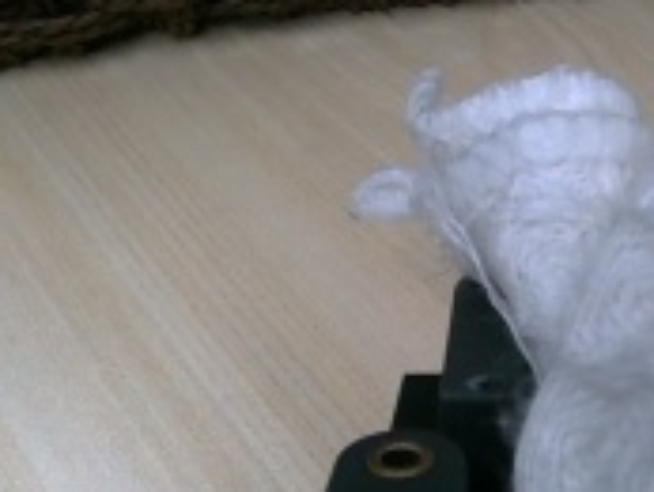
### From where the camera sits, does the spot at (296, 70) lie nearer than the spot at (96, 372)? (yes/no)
No

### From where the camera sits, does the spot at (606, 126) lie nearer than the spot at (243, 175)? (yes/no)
Yes

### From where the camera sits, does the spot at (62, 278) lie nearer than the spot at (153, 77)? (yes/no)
Yes

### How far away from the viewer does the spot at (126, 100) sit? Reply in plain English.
From the viewpoint of this photo, the spot at (126, 100) is 8.4 in away.

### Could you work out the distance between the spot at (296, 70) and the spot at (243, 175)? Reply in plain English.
The direct distance between the spot at (296, 70) and the spot at (243, 175) works out to 1.3 in.

